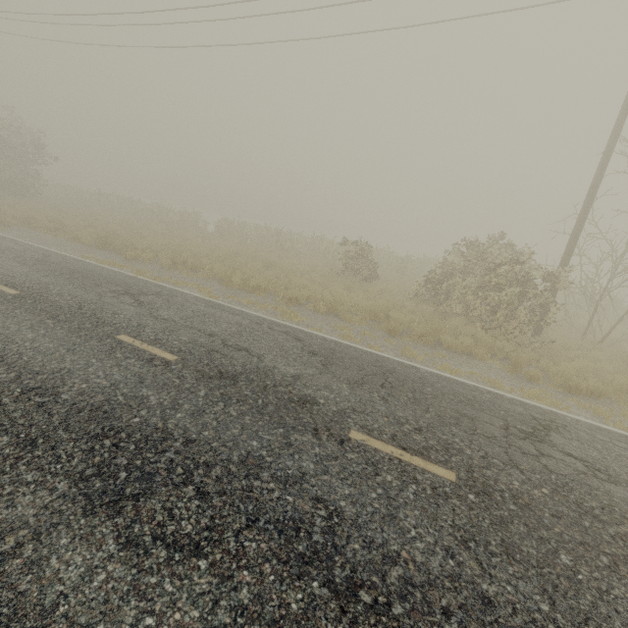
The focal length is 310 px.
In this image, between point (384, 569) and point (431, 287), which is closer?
point (384, 569)

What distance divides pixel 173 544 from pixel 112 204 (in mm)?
32542

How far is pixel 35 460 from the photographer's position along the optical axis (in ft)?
11.4

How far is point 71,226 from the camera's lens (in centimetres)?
1845

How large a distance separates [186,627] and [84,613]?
2.55 ft

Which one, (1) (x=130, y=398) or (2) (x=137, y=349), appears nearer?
(1) (x=130, y=398)

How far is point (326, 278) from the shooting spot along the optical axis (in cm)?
1528

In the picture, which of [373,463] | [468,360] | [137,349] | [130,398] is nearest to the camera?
[373,463]

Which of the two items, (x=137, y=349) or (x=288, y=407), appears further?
(x=137, y=349)

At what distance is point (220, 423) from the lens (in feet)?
14.6

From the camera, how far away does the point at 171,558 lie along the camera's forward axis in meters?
2.80

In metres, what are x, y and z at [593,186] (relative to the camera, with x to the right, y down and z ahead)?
(9.23, -4.20, 10.38)

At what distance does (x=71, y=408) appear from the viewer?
4.29m

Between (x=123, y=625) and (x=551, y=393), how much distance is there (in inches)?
358

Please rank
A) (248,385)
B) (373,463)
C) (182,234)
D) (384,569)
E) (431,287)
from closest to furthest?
1. (384,569)
2. (373,463)
3. (248,385)
4. (431,287)
5. (182,234)

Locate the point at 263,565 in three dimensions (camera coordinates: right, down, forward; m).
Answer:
(-0.46, 2.29, 2.86)

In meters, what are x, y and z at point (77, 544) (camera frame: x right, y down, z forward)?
(-2.11, 2.05, 2.79)

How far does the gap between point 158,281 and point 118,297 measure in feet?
9.20

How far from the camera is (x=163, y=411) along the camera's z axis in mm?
4504

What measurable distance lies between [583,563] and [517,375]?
19.9 feet

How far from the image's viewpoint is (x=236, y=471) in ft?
12.3

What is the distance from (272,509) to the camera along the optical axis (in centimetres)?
337

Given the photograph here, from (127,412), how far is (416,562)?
3.98 m
